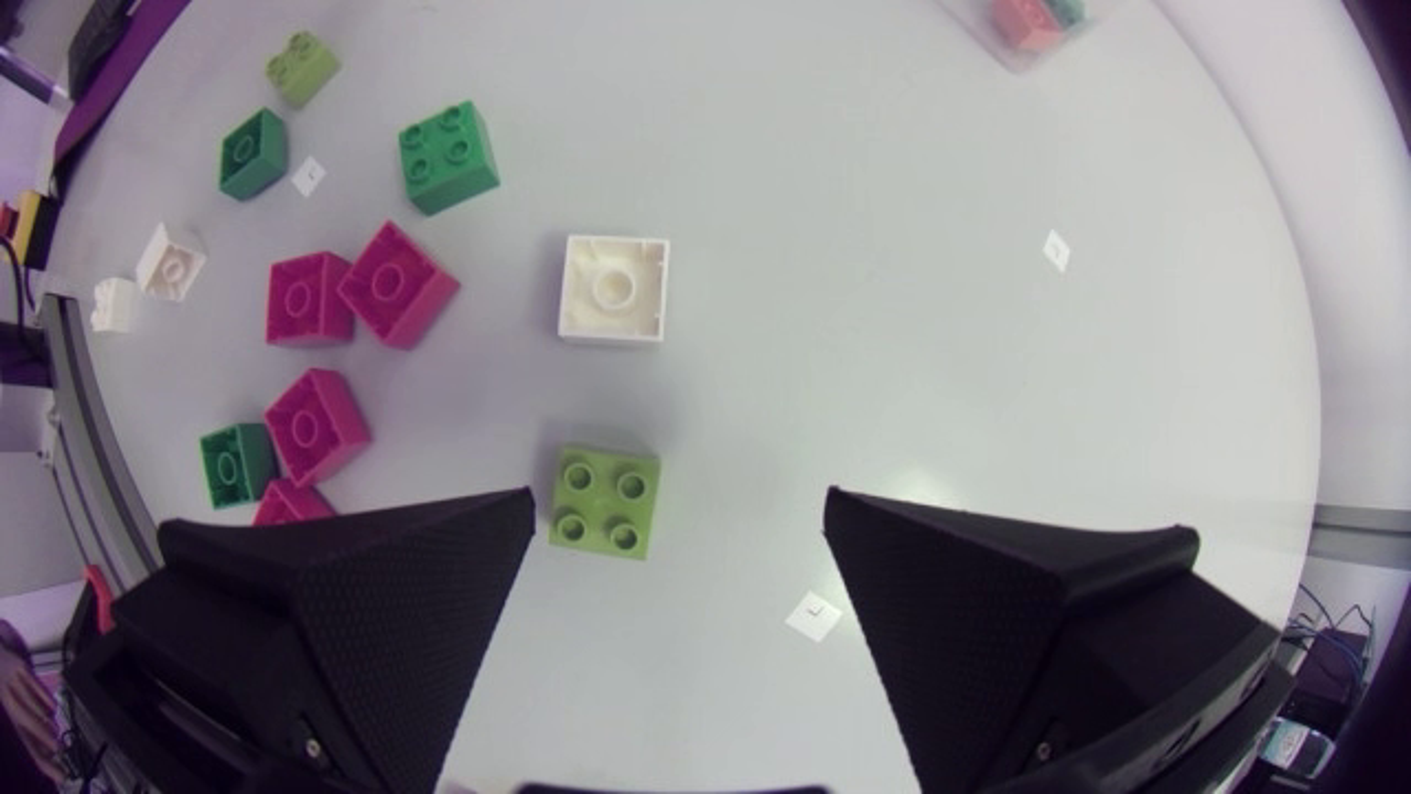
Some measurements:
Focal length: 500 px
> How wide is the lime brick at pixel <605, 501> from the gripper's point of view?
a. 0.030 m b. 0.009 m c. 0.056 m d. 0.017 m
a
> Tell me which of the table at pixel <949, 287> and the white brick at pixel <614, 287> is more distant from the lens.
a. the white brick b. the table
b
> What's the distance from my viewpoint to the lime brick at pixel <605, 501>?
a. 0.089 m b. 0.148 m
b
